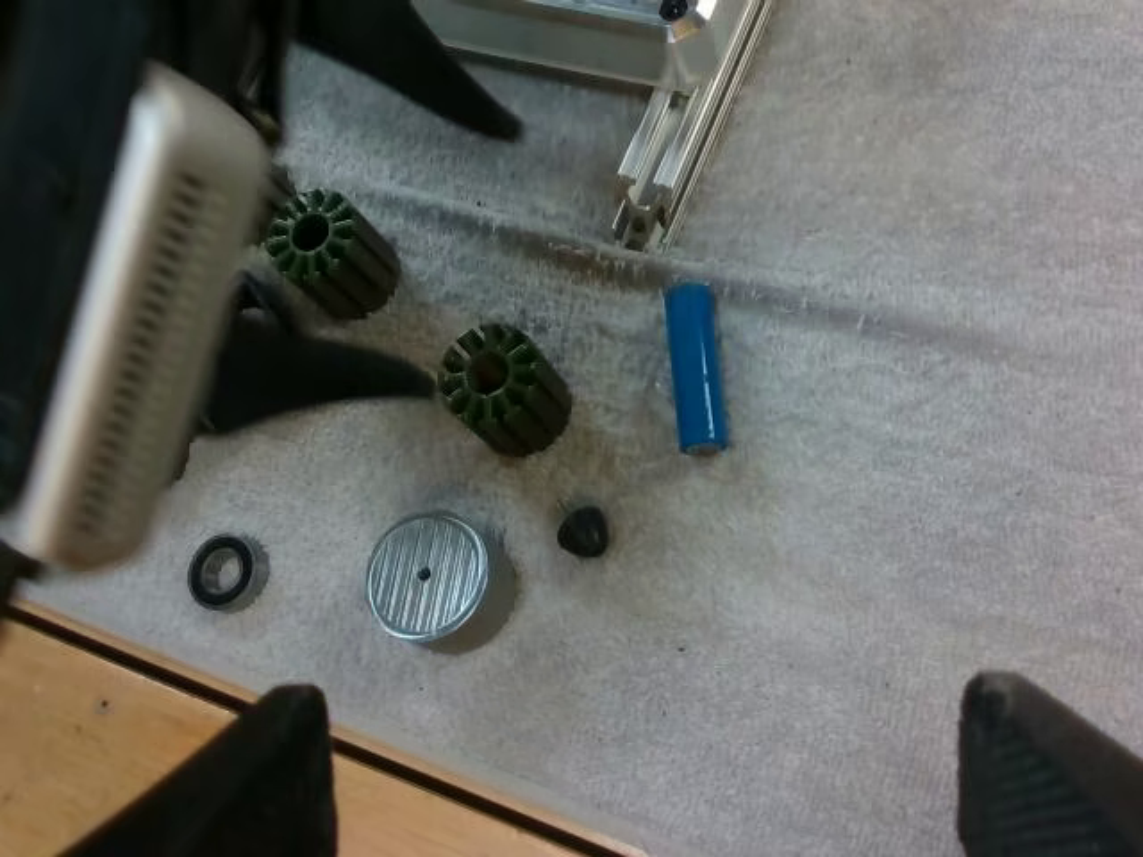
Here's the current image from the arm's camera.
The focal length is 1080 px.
Operator: Estimate, in the real 3D scene, the distance from the small dark cone near (583, 529) to the ribbed metal disc near (429, 575). Measure in centimetres. Answer in a sentence.
Robot: Going straight from the small dark cone to the ribbed metal disc covers 5.8 cm.
Operator: need width of the small dark cone
Measure in centimetres. Answer in a sentence.
Robot: In reality, the small dark cone is 1.9 cm wide.
Operator: Let me know the depth of the ribbed metal disc. Measure in centimetres. Answer in a sentence.
Robot: Relative to the camera, the ribbed metal disc sits at a depth of 39.4 cm.
Operator: Depth estimate for the small dark cone, please. Measure in centimetres. Answer in a sentence.
Robot: The small dark cone appears at a camera distance of 39.8 cm.
